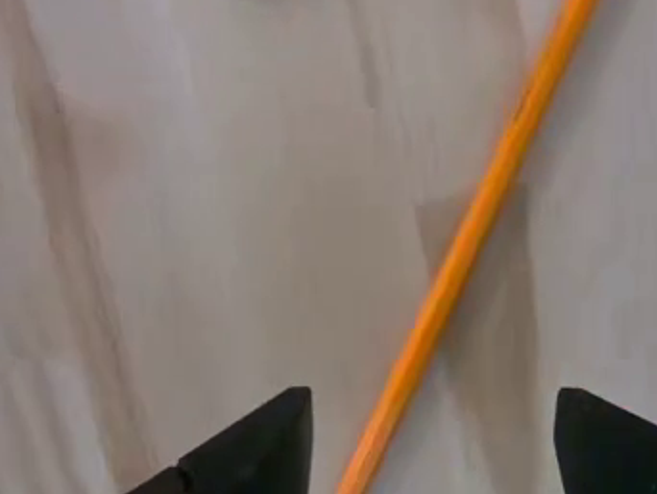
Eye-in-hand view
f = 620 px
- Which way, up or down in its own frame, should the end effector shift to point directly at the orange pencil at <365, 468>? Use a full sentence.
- To aim directly at the orange pencil at <365, 468>, the end effector must shift, in its own frame, down.
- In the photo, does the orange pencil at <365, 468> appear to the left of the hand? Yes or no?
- yes
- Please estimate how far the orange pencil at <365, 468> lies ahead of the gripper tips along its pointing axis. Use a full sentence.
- Along where the gripper points, the separation between its tips and the orange pencil at <365, 468> is 5.0 cm.
